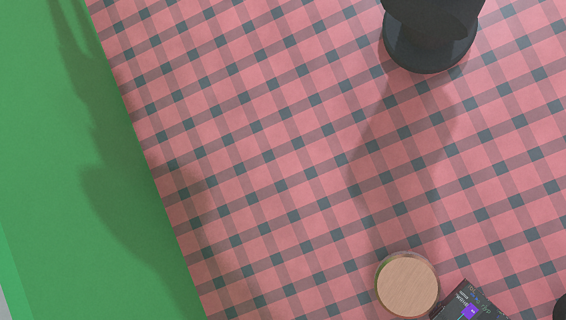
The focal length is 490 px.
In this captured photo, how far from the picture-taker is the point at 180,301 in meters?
0.67

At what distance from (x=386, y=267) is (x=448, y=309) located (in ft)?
0.31

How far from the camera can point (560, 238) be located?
634mm

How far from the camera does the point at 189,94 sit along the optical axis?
0.74 metres

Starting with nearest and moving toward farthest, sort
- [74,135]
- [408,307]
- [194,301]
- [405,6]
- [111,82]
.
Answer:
[405,6] < [74,135] < [408,307] < [194,301] < [111,82]

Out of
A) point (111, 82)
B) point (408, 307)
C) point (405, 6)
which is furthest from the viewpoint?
point (111, 82)

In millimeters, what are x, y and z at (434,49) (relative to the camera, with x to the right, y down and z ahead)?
(198, -145, 637)

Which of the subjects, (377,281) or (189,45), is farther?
(189,45)

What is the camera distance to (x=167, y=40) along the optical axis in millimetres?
752

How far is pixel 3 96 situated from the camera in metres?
0.50

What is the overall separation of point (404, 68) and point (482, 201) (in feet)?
0.69

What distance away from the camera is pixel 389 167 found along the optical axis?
2.231 ft

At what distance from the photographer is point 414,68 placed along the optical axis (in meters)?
0.65

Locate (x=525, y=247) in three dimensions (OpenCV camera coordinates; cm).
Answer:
(31.9, 11.5, 64.2)

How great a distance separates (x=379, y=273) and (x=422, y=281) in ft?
0.18

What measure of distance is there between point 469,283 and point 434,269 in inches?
1.84

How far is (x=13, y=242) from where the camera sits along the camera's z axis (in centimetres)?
43.0

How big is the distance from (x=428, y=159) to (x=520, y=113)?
0.435 feet

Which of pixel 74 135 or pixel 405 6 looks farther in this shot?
pixel 74 135

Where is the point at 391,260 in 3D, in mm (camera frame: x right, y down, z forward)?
(143, 132, 641)

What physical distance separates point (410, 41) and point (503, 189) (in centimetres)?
23.3

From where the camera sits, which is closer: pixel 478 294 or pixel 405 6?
pixel 405 6

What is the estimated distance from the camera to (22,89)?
53.4 centimetres
